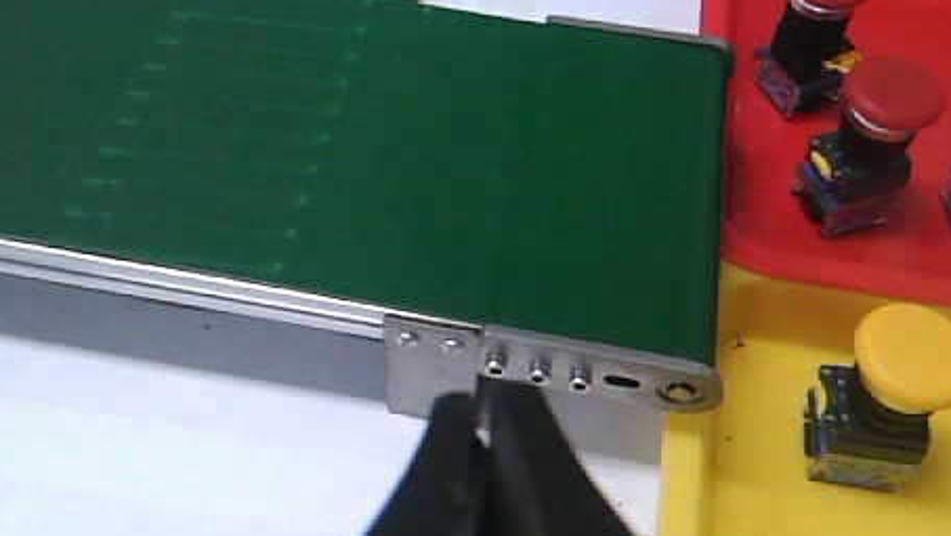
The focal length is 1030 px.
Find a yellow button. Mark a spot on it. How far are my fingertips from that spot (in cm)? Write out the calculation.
Where the fingertips would meet: at (505, 472), depth ≈ 11.7 cm
Yellow button: at (916, 360), depth ≈ 33.1 cm
Forward = object depth - fingertip depth = 33.1 - 11.7 = 21.4 cm
Right of the fingertips ≈ 13.6 cm
Down from the fingertips ≈ 2.3 cm
Straight-line distance = √(forward² + right² + down²) = √(21.4² + 13.6² + 2.3²) = 25.5 cm
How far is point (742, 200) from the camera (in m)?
0.464
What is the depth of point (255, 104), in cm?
39.7
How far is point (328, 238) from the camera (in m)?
0.361
